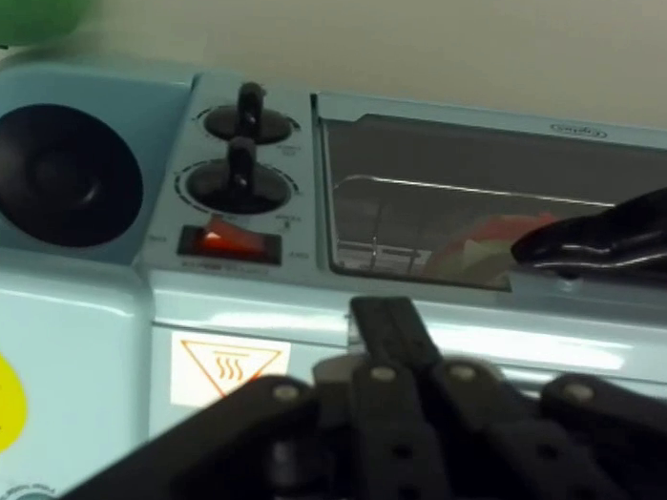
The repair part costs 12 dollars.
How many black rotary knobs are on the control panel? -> Two knobs.
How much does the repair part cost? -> 12 dollars.
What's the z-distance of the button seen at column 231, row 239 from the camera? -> It's roughly 20.8 centimeters from the lens.
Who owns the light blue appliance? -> The photo can't show who owns it, so I can't tell.
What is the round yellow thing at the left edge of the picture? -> It looks like a yellow sticker on the light blue surface.
